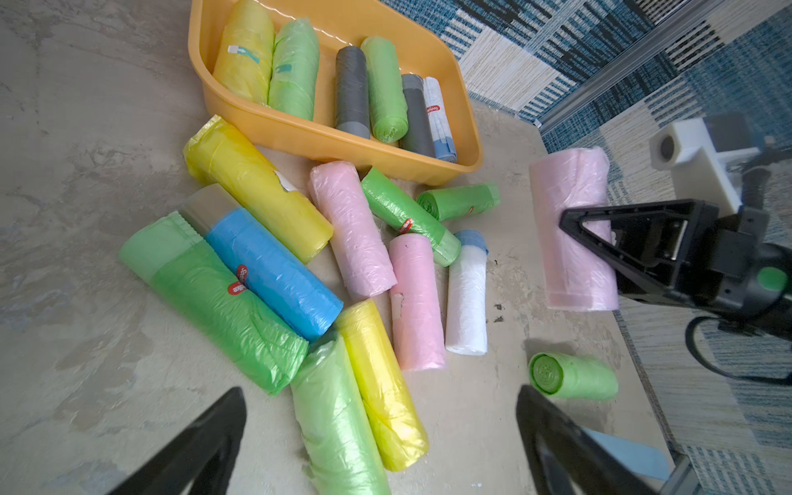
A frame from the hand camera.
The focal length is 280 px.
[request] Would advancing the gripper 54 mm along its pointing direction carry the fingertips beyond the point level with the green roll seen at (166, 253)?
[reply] nope
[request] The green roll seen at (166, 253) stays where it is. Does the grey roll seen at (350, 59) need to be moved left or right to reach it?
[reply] left
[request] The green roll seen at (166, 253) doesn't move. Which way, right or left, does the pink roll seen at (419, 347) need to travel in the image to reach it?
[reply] left
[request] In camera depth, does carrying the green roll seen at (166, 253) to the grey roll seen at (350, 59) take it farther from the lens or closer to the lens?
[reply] farther
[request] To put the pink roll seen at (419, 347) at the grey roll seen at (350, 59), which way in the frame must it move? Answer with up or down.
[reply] up
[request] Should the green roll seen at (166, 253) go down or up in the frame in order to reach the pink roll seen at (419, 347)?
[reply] down
